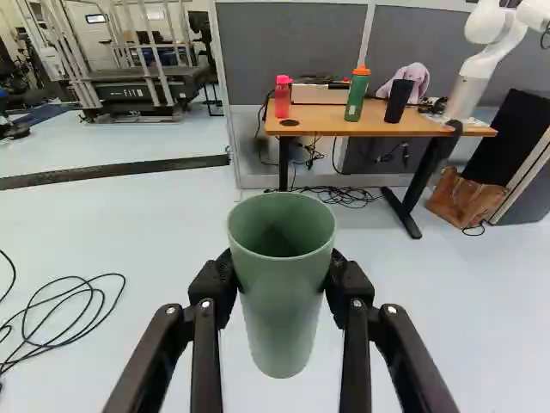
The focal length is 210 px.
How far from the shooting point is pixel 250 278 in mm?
132

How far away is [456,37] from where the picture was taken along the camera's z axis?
112.0 cm

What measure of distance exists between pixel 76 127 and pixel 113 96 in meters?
0.774

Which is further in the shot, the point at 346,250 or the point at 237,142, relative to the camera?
the point at 237,142

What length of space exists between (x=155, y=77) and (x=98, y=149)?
1.146 meters

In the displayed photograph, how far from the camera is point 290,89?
93.5 cm

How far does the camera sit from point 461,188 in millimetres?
1332

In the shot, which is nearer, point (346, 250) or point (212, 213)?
point (346, 250)

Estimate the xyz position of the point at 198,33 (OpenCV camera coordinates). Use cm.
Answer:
(-202.7, -436.6, 486.9)

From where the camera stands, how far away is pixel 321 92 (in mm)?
1121

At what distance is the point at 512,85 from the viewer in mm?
1260

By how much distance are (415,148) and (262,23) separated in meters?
1.300

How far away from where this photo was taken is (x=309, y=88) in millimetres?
1107

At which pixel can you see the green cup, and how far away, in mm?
(283, 301), 135 mm

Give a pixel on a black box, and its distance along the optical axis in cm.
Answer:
(515, 129), 105.1 cm

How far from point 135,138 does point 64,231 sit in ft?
5.458

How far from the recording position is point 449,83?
4.162 ft

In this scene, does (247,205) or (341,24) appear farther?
(341,24)

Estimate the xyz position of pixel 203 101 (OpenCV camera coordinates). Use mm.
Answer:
(-1557, -2207, 3994)
